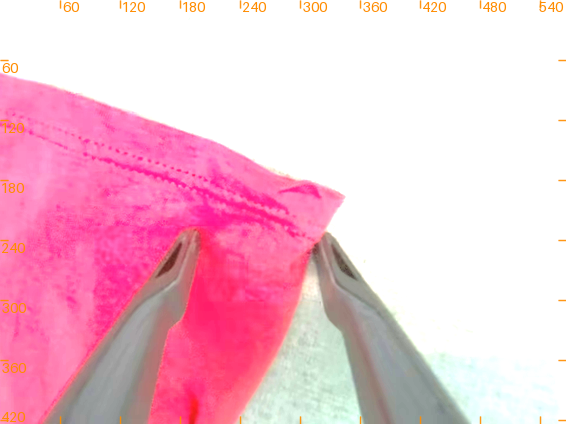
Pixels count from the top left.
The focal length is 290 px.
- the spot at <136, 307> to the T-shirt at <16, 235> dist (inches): 3
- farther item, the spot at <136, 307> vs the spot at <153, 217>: spot at <153, 217>
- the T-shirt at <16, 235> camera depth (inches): 4
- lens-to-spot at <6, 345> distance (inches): 4
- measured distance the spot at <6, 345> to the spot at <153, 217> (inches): 3
